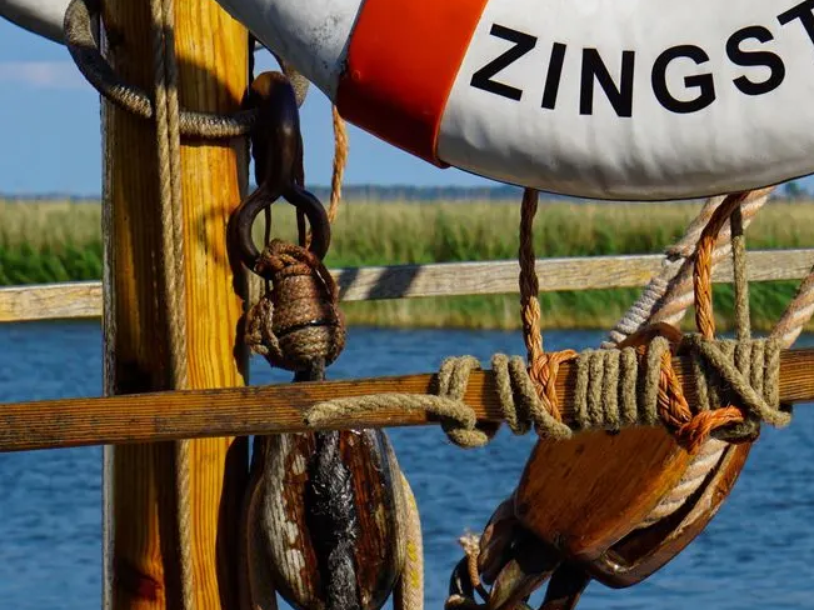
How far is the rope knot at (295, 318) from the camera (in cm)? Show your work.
Edges: (296, 245), (296, 380)
Actual span ~ 9.6 cm
Apparent span = 380 - 245 = 135 px
Focal length ~ 4650 px
Distance from the camera = focal length * actual span / apparent span = 4650 * 9.6 / 135 = 330.7 cm
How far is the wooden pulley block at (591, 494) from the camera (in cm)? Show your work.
Edges: (518, 485), (676, 484)
Actual span ~ 11.9 cm
Apparent span = sqrt((676 - 518)**2 + (485 - 484)**2) = 158 px
Distance from the camera = focal length * actual span / apparent span = 4650 * 11.9 / 158 = 350.2 cm
